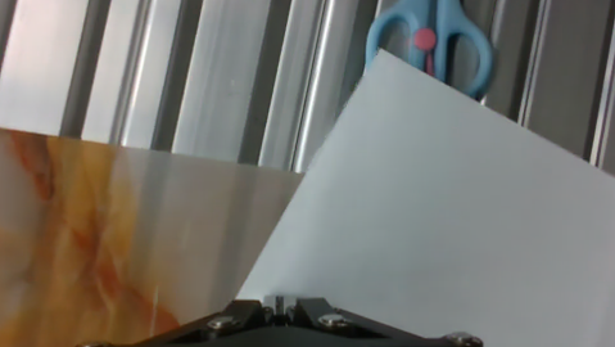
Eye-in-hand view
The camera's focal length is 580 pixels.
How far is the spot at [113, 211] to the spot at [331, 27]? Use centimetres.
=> roughly 13.0 centimeters
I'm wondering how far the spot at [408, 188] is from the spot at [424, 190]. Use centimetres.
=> roughly 0.7 centimeters
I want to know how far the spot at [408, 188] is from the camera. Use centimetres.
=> roughly 26.4 centimeters
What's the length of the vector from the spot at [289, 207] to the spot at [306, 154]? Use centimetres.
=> roughly 2.6 centimeters
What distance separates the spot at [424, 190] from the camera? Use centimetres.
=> roughly 26.5 centimeters
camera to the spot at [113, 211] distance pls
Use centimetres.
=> roughly 25.7 centimeters
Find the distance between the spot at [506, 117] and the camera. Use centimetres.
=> roughly 27.7 centimeters
